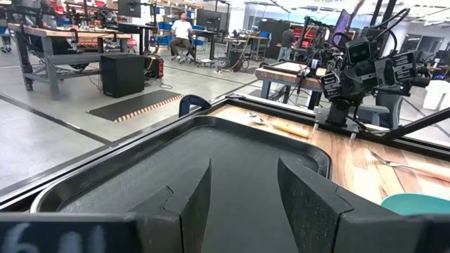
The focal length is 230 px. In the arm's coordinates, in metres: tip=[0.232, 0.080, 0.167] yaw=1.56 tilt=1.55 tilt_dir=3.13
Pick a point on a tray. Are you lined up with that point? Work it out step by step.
Tray: at (111, 185)
Going straight down, the gripper lands: below the picture
Gap right in the picture ≈ -0.171 m
Gap up in the picture ≈ 0.199 m
Picture right, in the arm's axes = (cos(yaw), sin(yaw)) = (cos(1.56), sin(1.56)) = (0.011, 1.000)
Picture up, in the arm's axes = (-sin(yaw), cos(yaw)) = (-1.000, 0.011)
Move = gap right × picture right + gap up × picture up = -0.171 × (0.011, 1.000) + 0.199 × (-1.000, 0.011) = (-0.201, -0.169) m
New position = tip + move = (0.232, 0.080) + (-0.201, -0.169) = (0.031, -0.089) m
Distance to move = √((-0.201)² + (-0.169)²) = 0.263 m
Lined up (within 0.02 m)? 0.263 ≥ 0.02, so no
